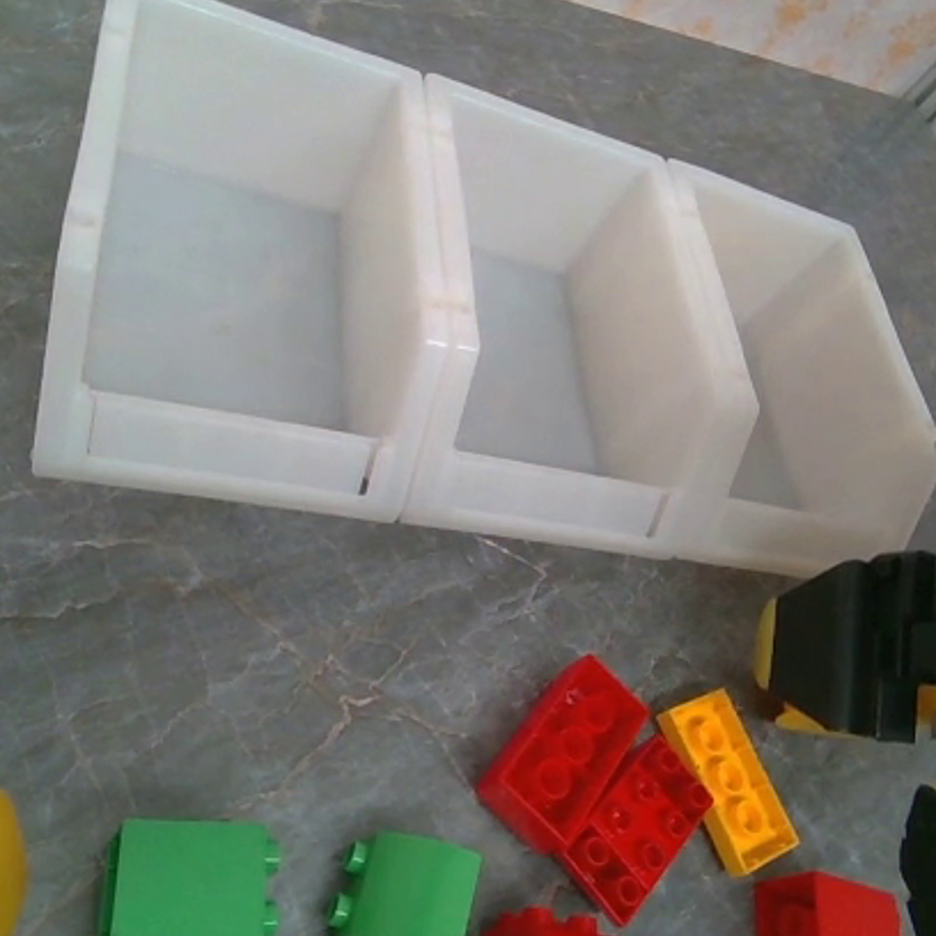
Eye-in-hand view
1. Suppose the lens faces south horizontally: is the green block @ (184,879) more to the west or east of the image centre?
East
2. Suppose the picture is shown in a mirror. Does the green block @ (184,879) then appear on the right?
Yes
